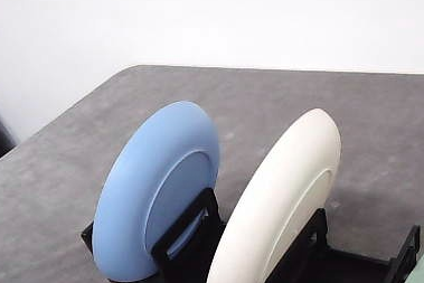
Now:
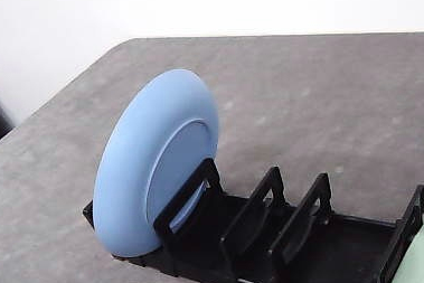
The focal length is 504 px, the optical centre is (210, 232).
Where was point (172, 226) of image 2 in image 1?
[170, 253]
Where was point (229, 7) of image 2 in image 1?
[234, 40]
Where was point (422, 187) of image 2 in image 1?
[416, 227]
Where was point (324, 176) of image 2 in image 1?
[322, 211]
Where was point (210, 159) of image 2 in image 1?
[210, 188]
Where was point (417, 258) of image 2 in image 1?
out of view
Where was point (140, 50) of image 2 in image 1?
[144, 77]
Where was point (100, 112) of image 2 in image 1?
[102, 135]
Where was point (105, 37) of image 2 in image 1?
[111, 62]
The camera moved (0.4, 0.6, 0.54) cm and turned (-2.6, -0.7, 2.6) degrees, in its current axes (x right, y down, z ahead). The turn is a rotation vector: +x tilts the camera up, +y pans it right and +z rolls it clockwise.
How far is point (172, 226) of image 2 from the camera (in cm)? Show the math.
In image 1: (170, 253)
Lens distortion: small
With the camera's turn undone = (170, 253) rotated by (2.6, 0.7, -2.6) degrees = (177, 232)
Shift in y = 232 - 226 = 6 px, too small to triangulate
Depth ≈ 52.2 cm
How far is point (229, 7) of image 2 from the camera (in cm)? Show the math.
In image 1: (234, 40)
Lens distortion: small
With the camera's turn undone = (234, 40) rotated by (2.6, 0.7, -2.6) degrees = (231, 12)
Shift in y = 12 - 7 = 5 px, too small to triangulate
Depth ≈ 86.4 cm
